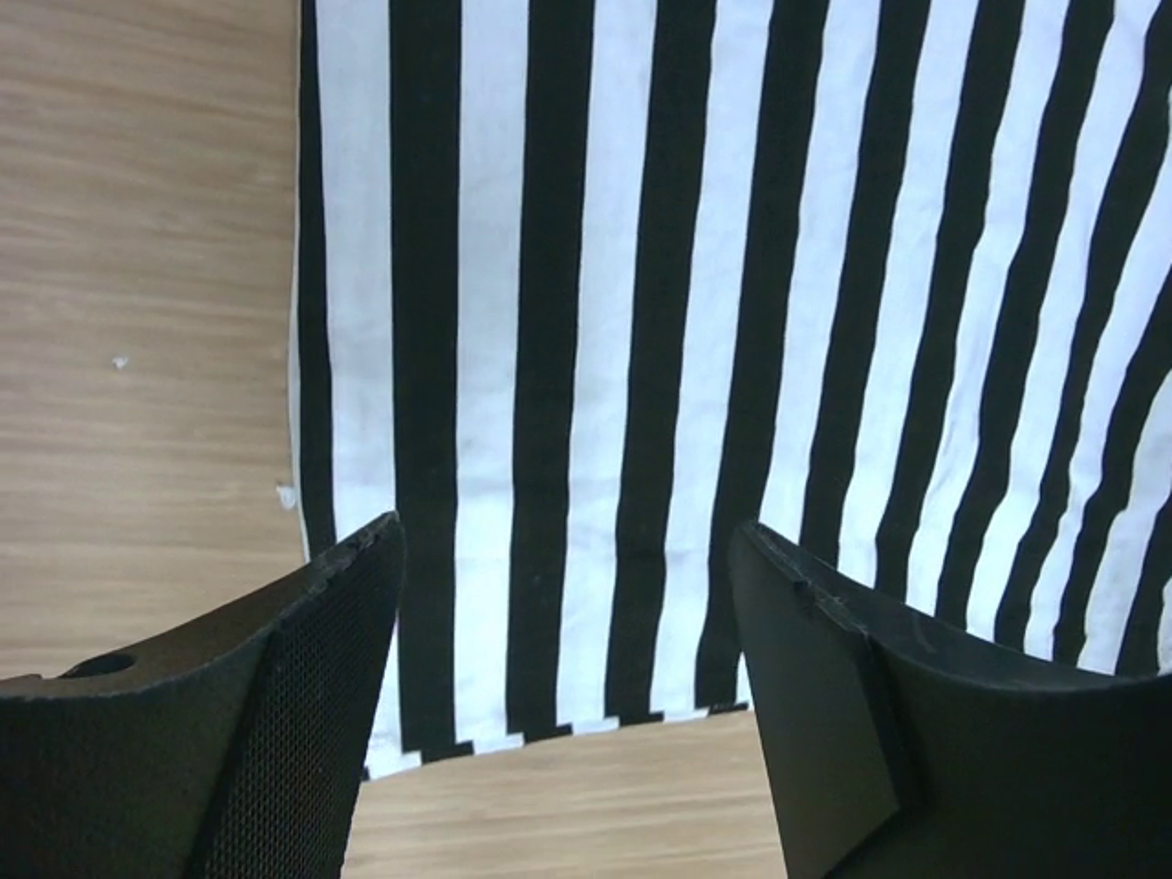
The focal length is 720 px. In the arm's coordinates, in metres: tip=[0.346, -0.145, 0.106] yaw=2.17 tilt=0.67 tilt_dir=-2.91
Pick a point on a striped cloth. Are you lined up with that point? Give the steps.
Striped cloth: pixel (661, 273)
Going straight down, the gripper lands at: (495, 429)
Gap right in the image ≈ 0.056 m
Gap up in the image ≈ 0.050 m
Image right, in the arm's axes = (cos(yaw), sin(yaw)) = (cos(2.17), sin(2.17)) = (-0.564, 0.826)
Image up, in the arm's axes = (-sin(yaw), cos(yaw)) = (-0.826, -0.564)
Move = gap right × image right + gap up × image up = 0.056 × (-0.564, 0.826) + 0.050 × (-0.826, -0.564) = (-0.073, 0.018) m
Target = tip + move = (0.346, -0.145) + (-0.073, 0.018) = (0.273, -0.127) m
Length of the move = √((-0.073)² + 0.018²) = 0.075 m
Lined up (within 0.02 m)? 0.075 ≥ 0.02, so no
